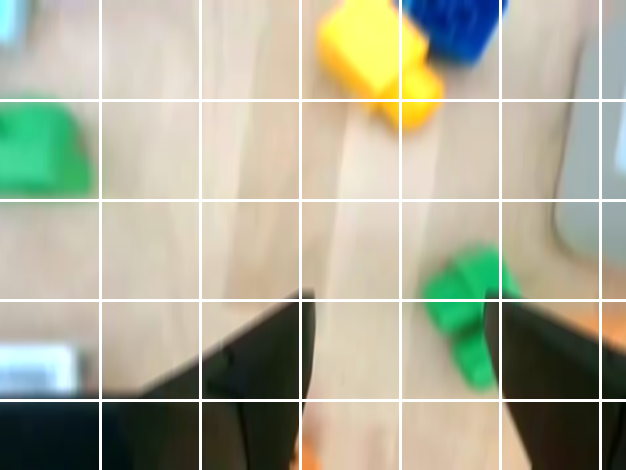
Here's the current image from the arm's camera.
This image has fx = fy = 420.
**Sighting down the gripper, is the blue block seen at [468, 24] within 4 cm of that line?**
No.

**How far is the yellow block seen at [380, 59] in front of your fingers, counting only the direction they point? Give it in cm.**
9.3

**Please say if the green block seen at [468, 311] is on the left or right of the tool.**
right

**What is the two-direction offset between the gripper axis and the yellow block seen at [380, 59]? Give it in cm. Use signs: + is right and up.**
[-0.2, 6.4]

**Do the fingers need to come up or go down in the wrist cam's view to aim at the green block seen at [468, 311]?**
down

